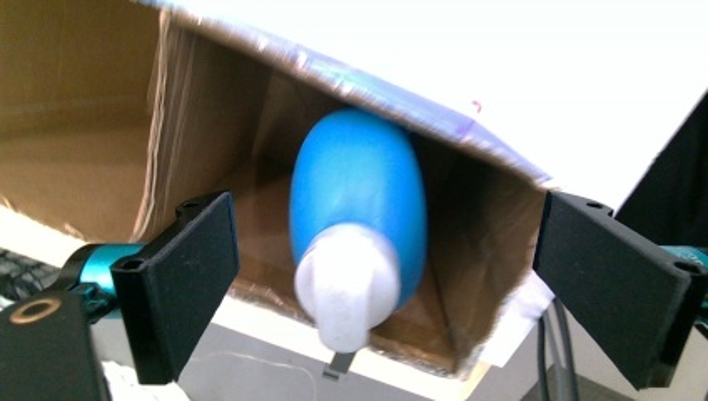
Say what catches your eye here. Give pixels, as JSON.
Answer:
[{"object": "bottle", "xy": [359, 208]}]

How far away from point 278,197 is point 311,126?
77 millimetres

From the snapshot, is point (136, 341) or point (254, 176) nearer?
point (136, 341)

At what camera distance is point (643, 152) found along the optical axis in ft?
0.92

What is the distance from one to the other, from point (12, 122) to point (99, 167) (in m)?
0.04

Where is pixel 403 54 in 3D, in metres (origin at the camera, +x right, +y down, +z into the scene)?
(0.036, -0.108, 0.266)

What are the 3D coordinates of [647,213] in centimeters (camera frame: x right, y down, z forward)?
(30.5, 1.3, 37.5)

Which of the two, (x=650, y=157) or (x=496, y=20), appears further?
(x=650, y=157)

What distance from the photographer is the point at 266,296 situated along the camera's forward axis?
6.16 inches

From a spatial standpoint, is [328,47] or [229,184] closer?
[229,184]

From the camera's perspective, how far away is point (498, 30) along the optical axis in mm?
256

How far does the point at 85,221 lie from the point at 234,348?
1.21 m

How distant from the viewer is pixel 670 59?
25.5cm

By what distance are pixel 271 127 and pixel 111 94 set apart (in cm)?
11.0

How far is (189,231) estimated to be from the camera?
0.08m

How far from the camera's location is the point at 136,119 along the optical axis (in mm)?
249

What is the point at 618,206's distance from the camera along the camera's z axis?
0.30 metres

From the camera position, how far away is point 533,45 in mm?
258
